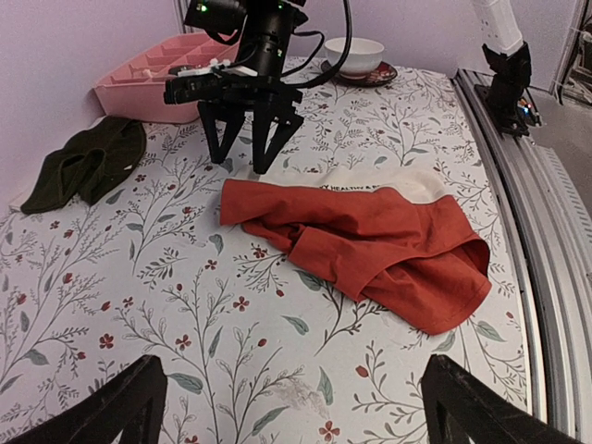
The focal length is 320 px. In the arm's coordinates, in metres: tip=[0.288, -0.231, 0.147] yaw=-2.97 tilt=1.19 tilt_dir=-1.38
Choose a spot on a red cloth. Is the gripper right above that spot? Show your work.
Red cloth: pixel (413, 258)
Going straight down, the gripper lands at: (303, 421)
Error right in the picture ≈ 0.101 m
Error up in the picture ≈ 0.128 m
Picture right, in the arm's axes = (cos(yaw), sin(yaw)) = (cos(-2.97), sin(-2.97)) = (-0.985, -0.171)
Picture up, in the arm's axes = (-sin(yaw), cos(yaw)) = (0.171, -0.985)
Move = error right × picture right + error up × picture up = 0.101 × (-0.985, -0.171) + 0.128 × (0.171, -0.985) = (-0.078, -0.143) m
Target = tip + move = (0.288, -0.231) + (-0.078, -0.143) = (0.210, -0.374) m
Distance to move = √((-0.078)² + (-0.143)²) = 0.163 m
Lined up (within 0.02 m)? 0.163 ≥ 0.02, so no
